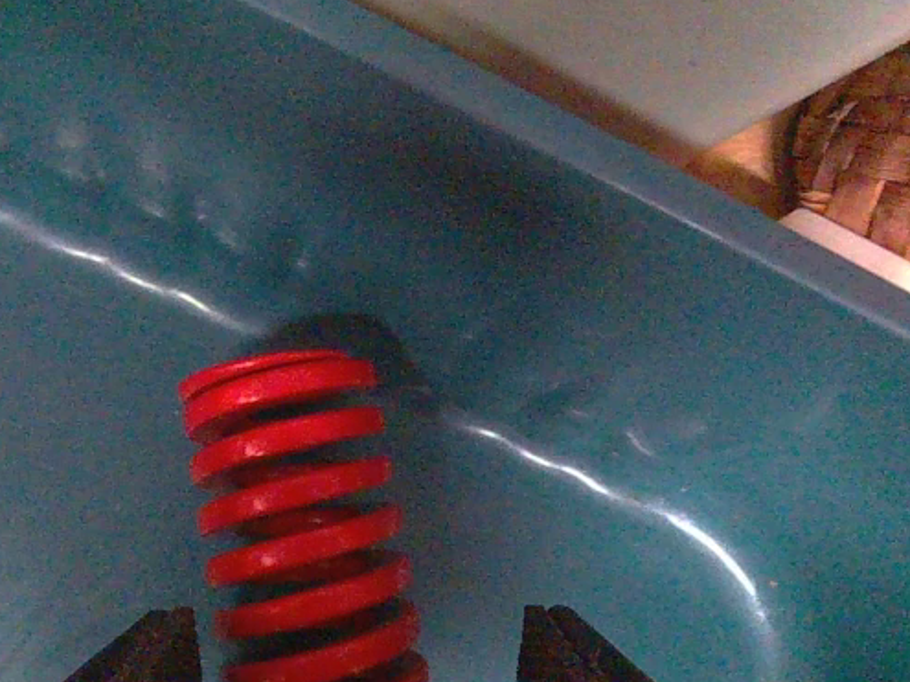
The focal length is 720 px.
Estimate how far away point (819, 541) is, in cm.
11.3
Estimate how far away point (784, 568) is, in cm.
12.4
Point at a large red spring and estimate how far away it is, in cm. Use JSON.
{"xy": [329, 668], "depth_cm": 9.0}
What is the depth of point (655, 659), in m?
0.127
